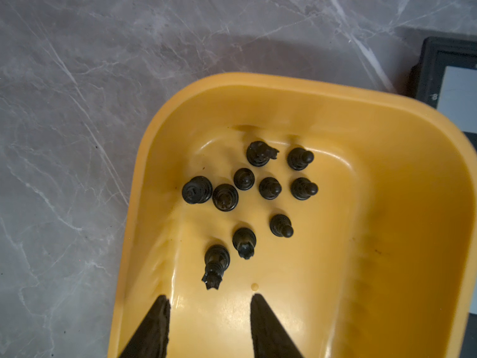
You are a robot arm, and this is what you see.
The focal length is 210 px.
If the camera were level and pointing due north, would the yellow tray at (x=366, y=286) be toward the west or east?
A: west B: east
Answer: B
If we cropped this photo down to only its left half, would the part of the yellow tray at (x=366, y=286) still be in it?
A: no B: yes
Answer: A
